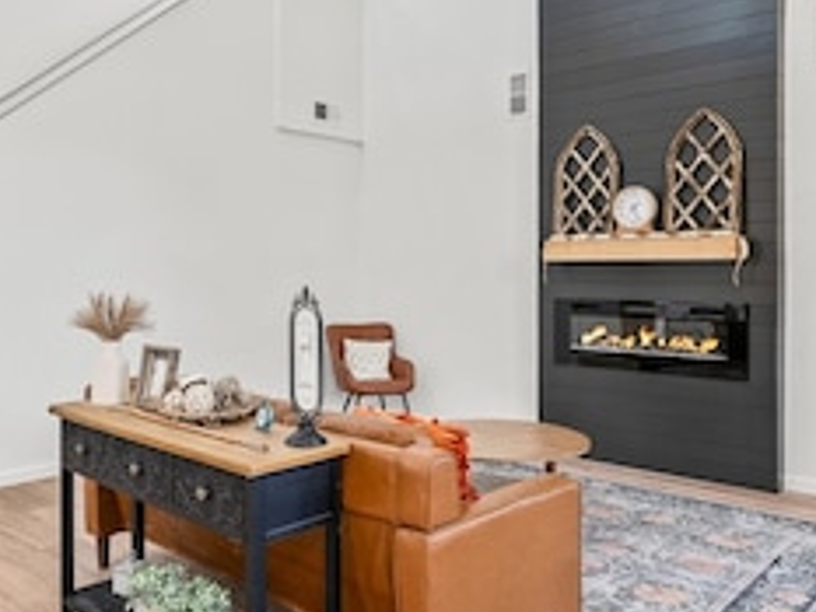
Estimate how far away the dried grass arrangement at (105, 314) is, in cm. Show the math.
Edges: (72, 314), (150, 323)
Real size ≈ 29.7 cm
Apparent size = √((150 - 72)² + (323 - 314)²) = 79 px
Focal length ≈ 800 px
Distance = focal length · real size / apparent size = 800 · 29.7 / 79 = 300.8 cm
